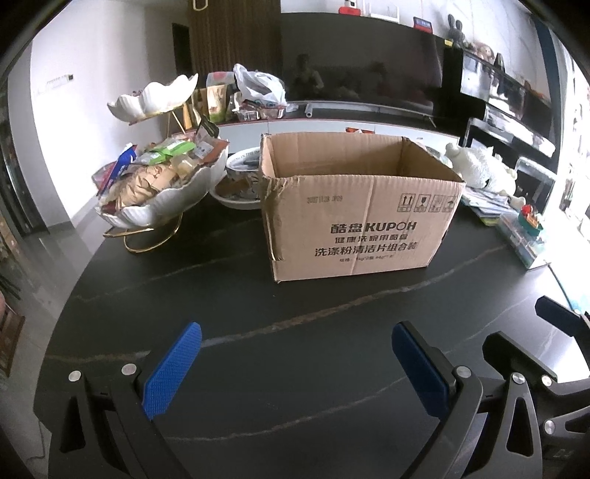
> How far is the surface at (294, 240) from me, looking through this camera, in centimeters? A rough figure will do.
24
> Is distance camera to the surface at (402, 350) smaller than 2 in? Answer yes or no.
no
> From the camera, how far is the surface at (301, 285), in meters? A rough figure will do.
0.30
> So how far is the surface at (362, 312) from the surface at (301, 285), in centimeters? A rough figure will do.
9
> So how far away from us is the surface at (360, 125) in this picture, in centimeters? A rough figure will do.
117
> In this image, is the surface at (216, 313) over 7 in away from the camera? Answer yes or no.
yes
